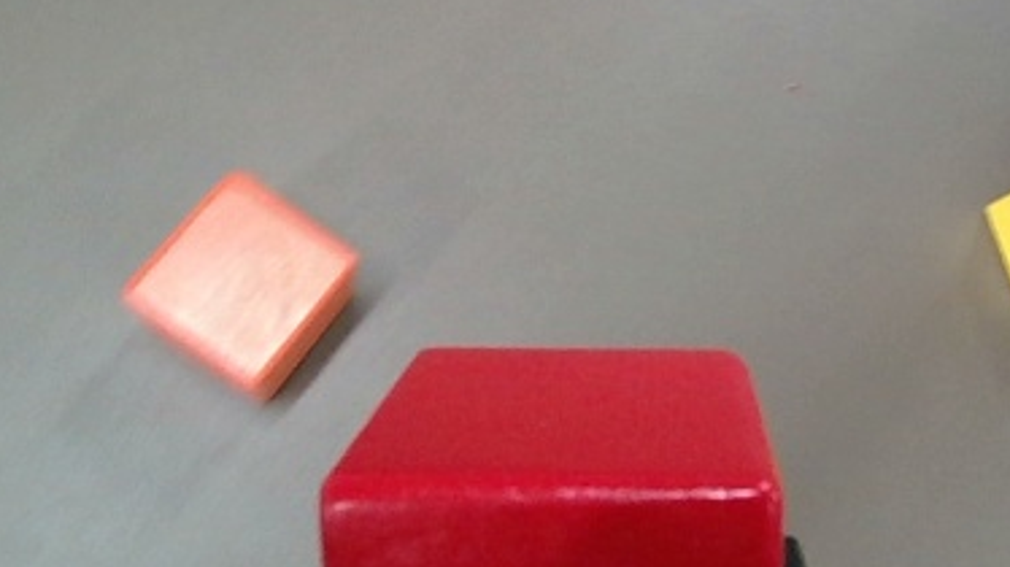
Input: If this were one lens of a stereo pair, which would show the smaller disparity between left and right images: the red block seen at (552, 522) or the orange block seen at (249, 279)?
A) the red block
B) the orange block
Output: B) the orange block
Input: Which wording, farther from or closer to, turns 'the orange block seen at (249, 279) is ___ the lens than the red block seen at (552, 522)' into a correct statement?
A) closer to
B) farther from
Output: B) farther from
Input: If one person said the red block seen at (552, 522) is left of the orange block seen at (249, 279) and another said the orange block seen at (249, 279) is left of the red block seen at (552, 522), which claim would be wrong, the second claim or the first claim?
A) the first claim
B) the second claim
Output: A) the first claim
Input: In the picture, if the orange block seen at (249, 279) slid a little to the right, would the sideways gap between the orange block seen at (249, 279) and the red block seen at (552, 522) widen?
A) yes
B) no
Output: B) no
